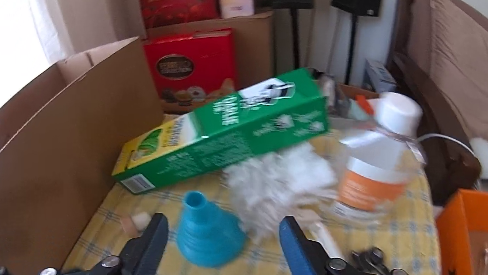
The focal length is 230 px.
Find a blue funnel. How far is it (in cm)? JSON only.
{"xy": [208, 233], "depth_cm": 17.6}
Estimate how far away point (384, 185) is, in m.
0.143
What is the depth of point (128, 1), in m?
0.518
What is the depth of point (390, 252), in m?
0.168
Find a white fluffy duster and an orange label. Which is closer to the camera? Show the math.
White fluffy duster: at (277, 187), depth ≈ 18.8 cm
Orange label: at (373, 172), depth ≈ 14.2 cm
Compare the depths: 14.2 < 18.8
Answer: orange label
